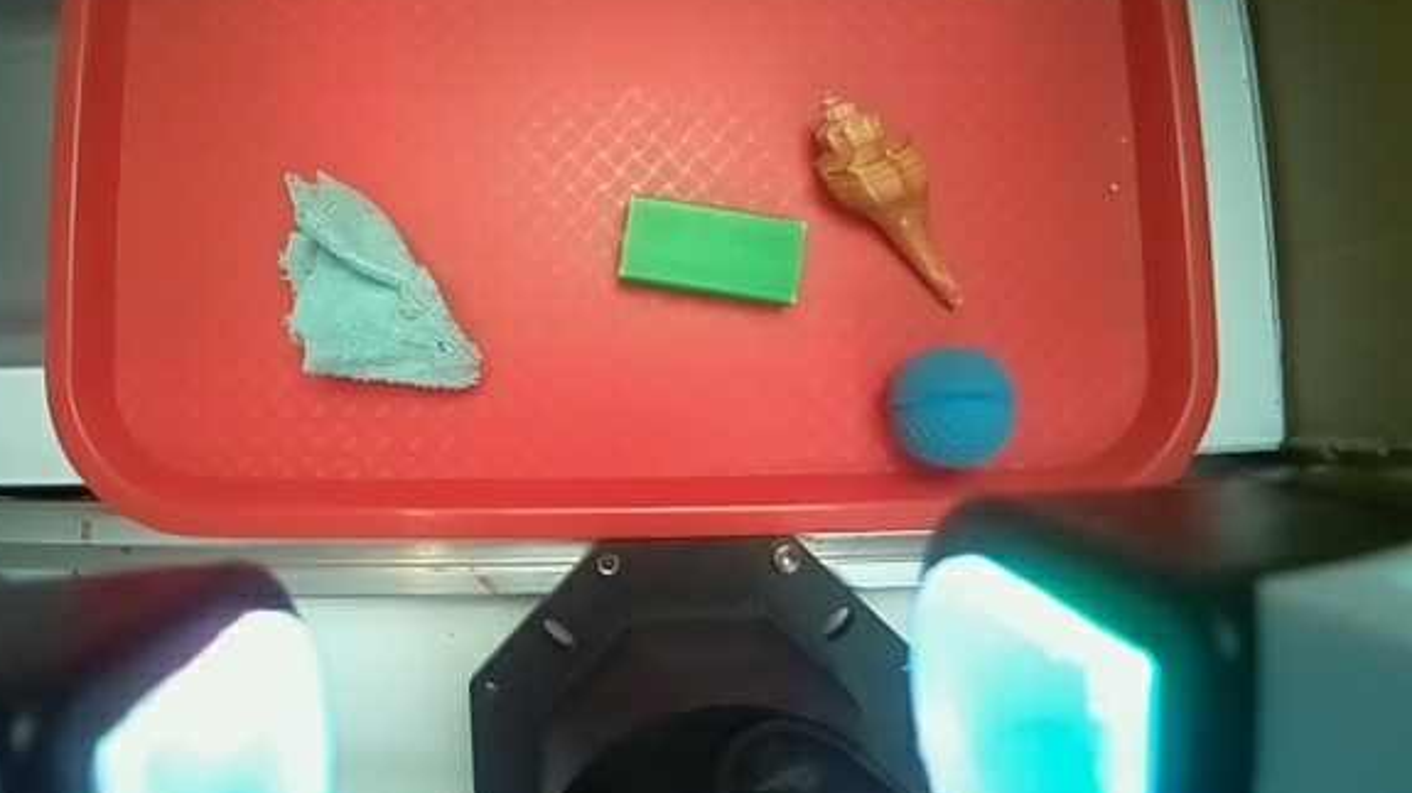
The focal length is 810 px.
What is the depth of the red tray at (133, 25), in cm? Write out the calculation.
True span ≈ 41.0 cm
Edges: (57, 133), (1197, 133)
Span in pixels = 1197 − 57 = 1140 px
Depth = focal length × true span / span in pixels = 810 × 41.0 / 1140 = 29.1 cm
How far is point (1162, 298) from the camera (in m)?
0.287
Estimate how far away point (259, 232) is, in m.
0.285
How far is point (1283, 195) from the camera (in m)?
0.296
